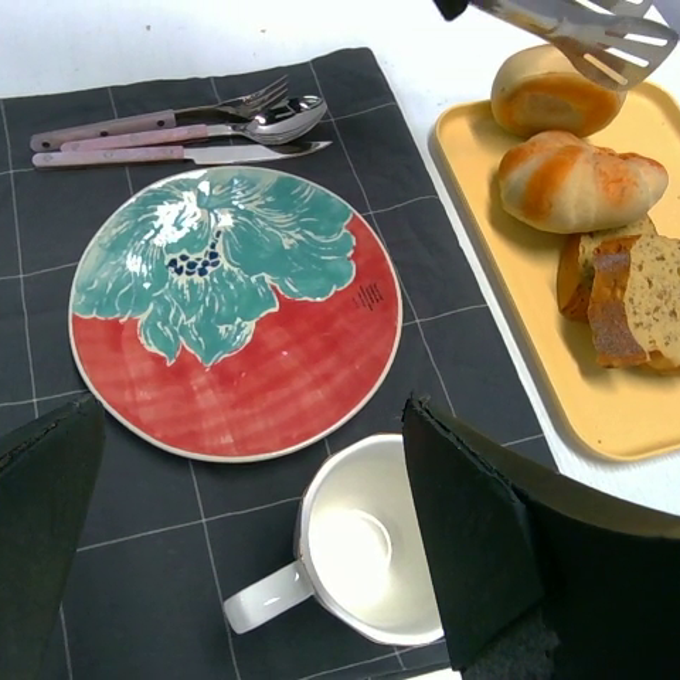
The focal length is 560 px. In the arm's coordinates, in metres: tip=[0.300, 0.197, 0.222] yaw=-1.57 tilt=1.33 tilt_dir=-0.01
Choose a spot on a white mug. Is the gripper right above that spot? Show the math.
White mug: pixel (369, 544)
Spot straight below the gripper: (243, 519)
Error right in the image ~ 0.071 m
Error up in the image ~ -0.014 m
Image right, in the arm's axes = (cos(yaw), sin(yaw)) = (cos(-1.57), sin(-1.57)) = (0.001, -1.000)
Image up, in the arm's axes = (-sin(yaw), cos(yaw)) = (1.000, 0.001)
Move = error right * image right + error up * image up = 0.071 * (0.001, -1.000) + (-0.014) * (1.000, 0.001) = (-0.014, -0.071) m
Goal = tip + move = (0.300, 0.197) + (-0.014, -0.071) = (0.286, 0.126) m
Length of the move = sqrt((-0.014)**2 + (-0.071)**2) = 0.072 m
Lined up (within 0.02 m)? 0.072 >= 0.02, so no
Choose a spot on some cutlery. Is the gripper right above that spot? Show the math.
Cutlery: pixel (183, 133)
Spot straight below the gripper: (243, 519)
Error right in the image ~ -0.059 m
Error up in the image ~ 0.292 m
Image right, in the arm's axes = (cos(yaw), sin(yaw)) = (cos(-1.57), sin(-1.57)) = (0.001, -1.000)
Image up, in the arm's axes = (-sin(yaw), cos(yaw)) = (1.000, 0.001)
Move = error right * image right + error up * image up = -0.059 * (0.001, -1.000) + 0.292 * (1.000, 0.001) = (0.292, 0.059) m
Goal = tip + move = (0.300, 0.197) + (0.292, 0.059) = (0.592, 0.256) m
Length of the move = sqrt(0.292**2 + 0.059**2) = 0.298 m
Lined up (within 0.02 m)? 0.298 >= 0.02, so no
